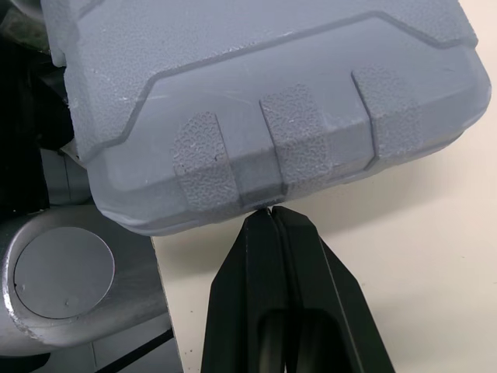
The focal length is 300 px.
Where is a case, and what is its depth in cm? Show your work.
Pixel: (256, 85)
Endpoints: (73, 118), (479, 118)
Apparent size = 479 − 73 = 406 px
Actual size ≈ 10.5 cm
Depth = focal length × actual size ÷ apparent size = 300 × 10.5 ÷ 406 = 7.8 cm
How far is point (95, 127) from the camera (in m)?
0.072
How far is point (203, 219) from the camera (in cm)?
8.1
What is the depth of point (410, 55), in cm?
7.6
